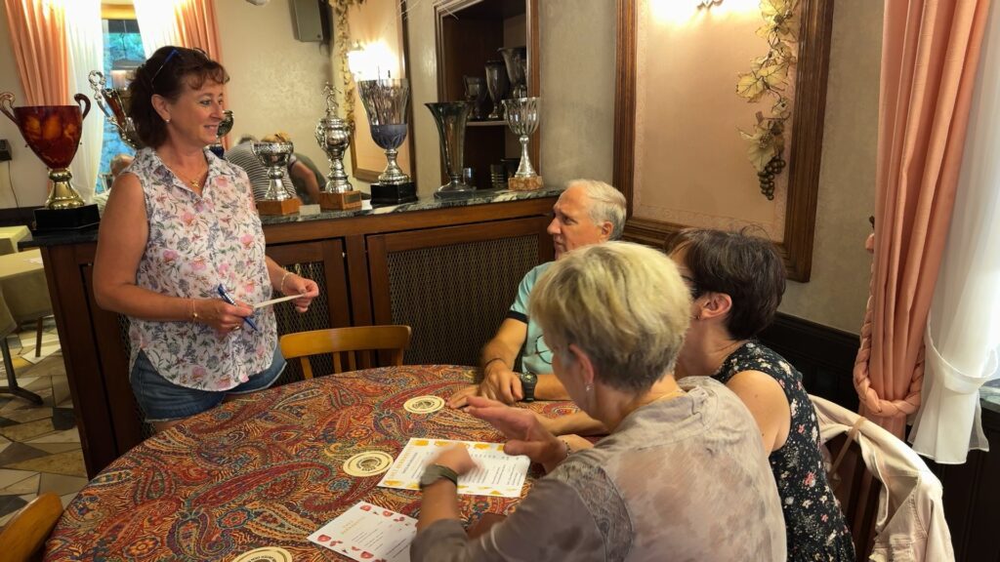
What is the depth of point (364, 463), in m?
1.34
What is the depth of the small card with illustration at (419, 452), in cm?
130.5
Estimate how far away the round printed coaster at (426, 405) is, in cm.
161.8
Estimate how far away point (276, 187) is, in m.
2.40
